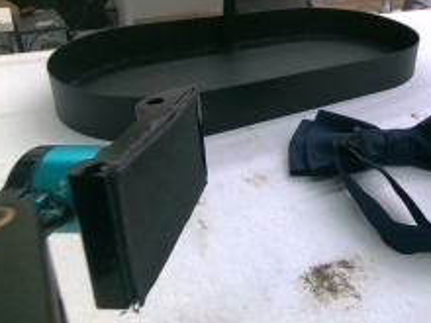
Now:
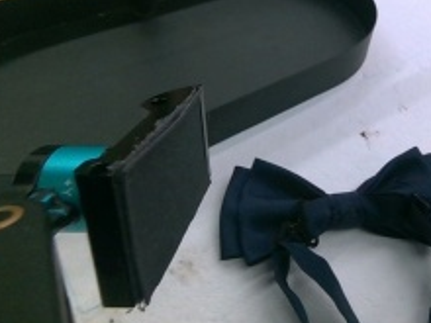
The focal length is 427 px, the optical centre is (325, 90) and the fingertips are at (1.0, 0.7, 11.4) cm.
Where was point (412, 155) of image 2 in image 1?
out of view
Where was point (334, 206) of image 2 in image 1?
[388, 135]
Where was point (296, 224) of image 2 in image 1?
[356, 142]
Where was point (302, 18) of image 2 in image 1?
[356, 55]
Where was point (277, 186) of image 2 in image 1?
[338, 127]
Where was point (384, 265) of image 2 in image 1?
out of view
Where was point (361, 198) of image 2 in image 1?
[412, 131]
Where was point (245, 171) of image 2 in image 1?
[310, 121]
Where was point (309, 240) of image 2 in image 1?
[367, 156]
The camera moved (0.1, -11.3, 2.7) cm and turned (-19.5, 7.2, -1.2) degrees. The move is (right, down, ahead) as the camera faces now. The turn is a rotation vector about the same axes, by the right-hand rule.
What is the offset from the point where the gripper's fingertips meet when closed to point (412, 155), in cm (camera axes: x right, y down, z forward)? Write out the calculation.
Match in image 1: out of view, so can't triangulate
Depth ≈ 23.2 cm
Right of the camera = (x - centre x) · depth / focal length = (412 - 325) · 23.2 / 427 = 4.7 cm
Down from the camera = (y - centre y) · depth / focal length = (155 - 90) · 23.2 / 427 = 3.5 cm
From the fingertips = (right, down, depth) - fingertips = (4.7, 3.5, 23.2) - (1.0, 0.7, 11.4) = (3.7, 2.8, 11.8) cm
Between the fingers? no
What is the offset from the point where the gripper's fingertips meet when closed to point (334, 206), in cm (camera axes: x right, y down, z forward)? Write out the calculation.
Match in image 1: (388, 135)
Lens distortion: small
Without the rotation = (388, 135) rotated by (19.5, -7.2, 1.2) degrees = (335, -11)
Disparity in y = -11 - 206 = -217 px
Pixels from centre = -11 - 90 = -101 px
Depth = (focal length · move down - pixels from centre · move ahead) / disparity = (427 · (-11.3) - (-101) · 2.7) / (-217) = (-4825.1 - (-272.7)) / (-217) = -4552.4 / (-217) = 21.0 cm
Right of the camera = (x - centre x) · depth / focal length = (334 - 325) · 21.0 / 427 = 0.4 cm
Down from the camera = (y - centre y) · depth / focal length = (206 - 90) · 21.0 / 427 = 5.7 cm
From the fingertips = (right, down, depth) - fingertips = (0.4, 5.7, 21.0) - (1.0, 0.7, 11.4) = (-0.6, 5.0, 9.6) cm
Between the fingers? no
